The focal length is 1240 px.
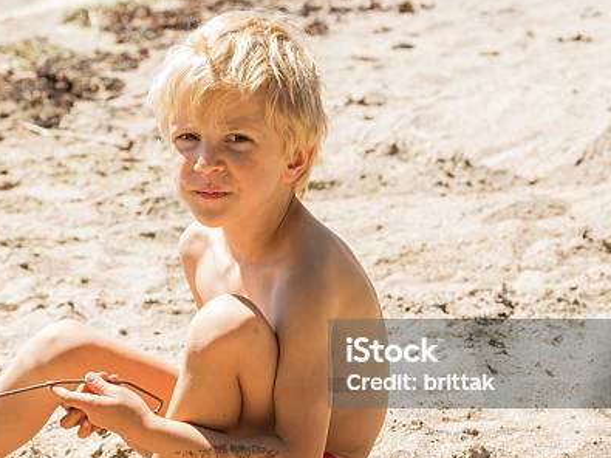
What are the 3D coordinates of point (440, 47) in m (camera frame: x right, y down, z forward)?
(0.66, -0.89, 6.12)

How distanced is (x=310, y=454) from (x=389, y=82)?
11.2 ft

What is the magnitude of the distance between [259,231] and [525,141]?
242 cm

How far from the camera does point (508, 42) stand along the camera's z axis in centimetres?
609

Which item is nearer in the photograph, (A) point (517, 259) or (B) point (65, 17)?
(A) point (517, 259)

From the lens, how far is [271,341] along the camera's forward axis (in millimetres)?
2394

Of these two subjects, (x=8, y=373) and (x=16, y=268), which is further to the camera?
(x=16, y=268)

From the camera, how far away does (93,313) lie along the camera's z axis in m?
3.78

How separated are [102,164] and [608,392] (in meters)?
2.44

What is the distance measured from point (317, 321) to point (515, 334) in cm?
126

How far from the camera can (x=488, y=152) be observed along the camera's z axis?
188 inches

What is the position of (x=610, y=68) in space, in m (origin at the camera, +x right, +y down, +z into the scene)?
(1.33, -0.70, 5.53)

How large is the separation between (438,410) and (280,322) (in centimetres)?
91

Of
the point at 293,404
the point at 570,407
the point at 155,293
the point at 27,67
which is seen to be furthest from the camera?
the point at 27,67

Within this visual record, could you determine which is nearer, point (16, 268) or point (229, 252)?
point (229, 252)

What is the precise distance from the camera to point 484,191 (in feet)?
14.9

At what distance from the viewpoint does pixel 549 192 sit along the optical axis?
14.6ft

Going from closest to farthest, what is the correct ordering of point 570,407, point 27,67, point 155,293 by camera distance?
point 570,407 < point 155,293 < point 27,67

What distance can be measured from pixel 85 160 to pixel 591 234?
206 cm

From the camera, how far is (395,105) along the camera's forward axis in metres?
5.29

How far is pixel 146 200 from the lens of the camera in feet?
15.1

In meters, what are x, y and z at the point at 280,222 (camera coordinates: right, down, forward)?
(-0.05, -0.01, 2.62)

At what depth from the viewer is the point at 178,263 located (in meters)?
4.13
